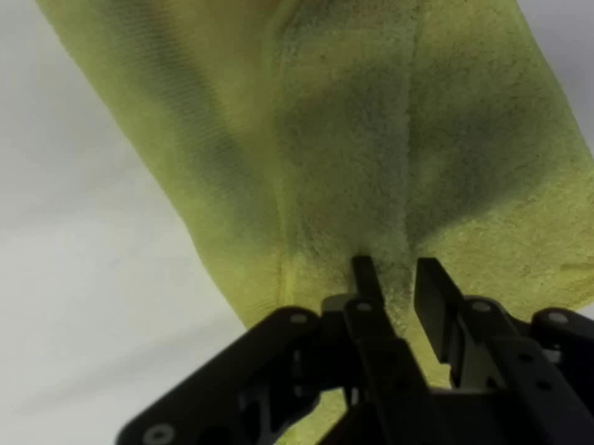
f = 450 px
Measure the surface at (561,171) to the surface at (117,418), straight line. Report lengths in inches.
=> 9.1
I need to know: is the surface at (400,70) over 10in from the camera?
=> no
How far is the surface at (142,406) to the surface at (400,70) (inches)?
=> 7.7
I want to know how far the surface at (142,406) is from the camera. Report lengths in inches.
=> 8.9
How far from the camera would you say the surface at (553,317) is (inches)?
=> 4.7
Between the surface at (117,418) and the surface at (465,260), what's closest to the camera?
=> surface at (465,260)
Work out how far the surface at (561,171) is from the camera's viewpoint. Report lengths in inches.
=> 6.7
